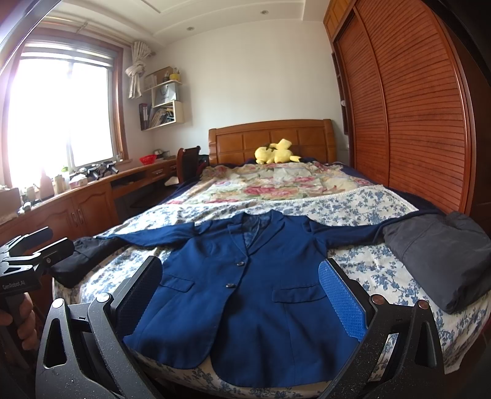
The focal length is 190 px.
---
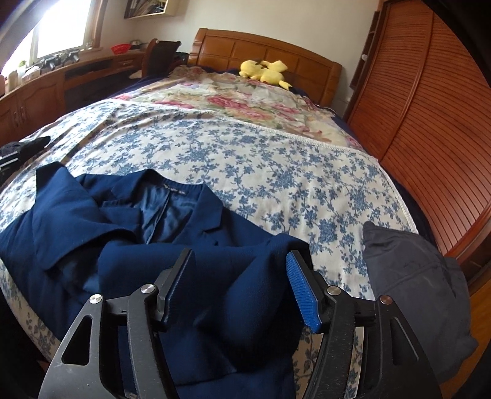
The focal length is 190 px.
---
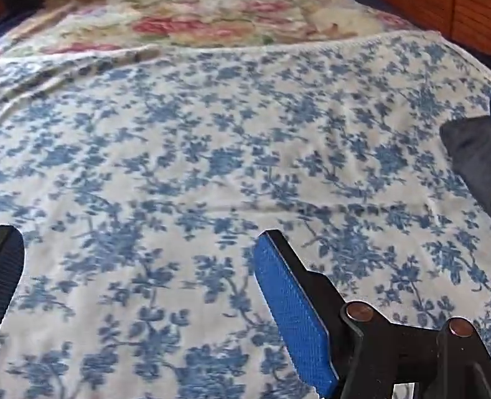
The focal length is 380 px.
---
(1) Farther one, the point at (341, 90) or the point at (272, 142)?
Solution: the point at (341, 90)
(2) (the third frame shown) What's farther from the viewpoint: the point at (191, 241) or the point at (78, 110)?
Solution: the point at (78, 110)
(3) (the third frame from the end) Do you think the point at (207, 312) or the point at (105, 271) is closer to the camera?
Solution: the point at (207, 312)
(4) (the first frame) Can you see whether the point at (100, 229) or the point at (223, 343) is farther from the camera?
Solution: the point at (100, 229)
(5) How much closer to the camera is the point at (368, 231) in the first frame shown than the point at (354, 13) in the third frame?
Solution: 484 millimetres
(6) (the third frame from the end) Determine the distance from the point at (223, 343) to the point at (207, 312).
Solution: 68 millimetres
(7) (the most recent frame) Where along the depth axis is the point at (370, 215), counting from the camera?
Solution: 412 millimetres
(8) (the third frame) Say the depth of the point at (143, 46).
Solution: 874 millimetres
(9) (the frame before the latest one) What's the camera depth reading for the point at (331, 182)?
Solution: 494 millimetres
